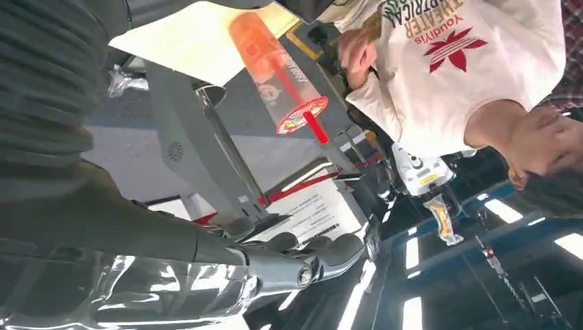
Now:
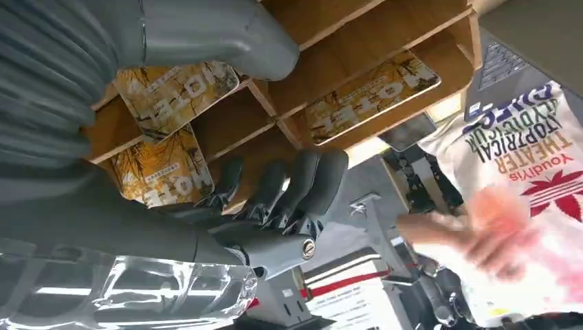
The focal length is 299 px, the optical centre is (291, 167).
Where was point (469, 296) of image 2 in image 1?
[404, 174]
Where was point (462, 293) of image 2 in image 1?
[398, 174]
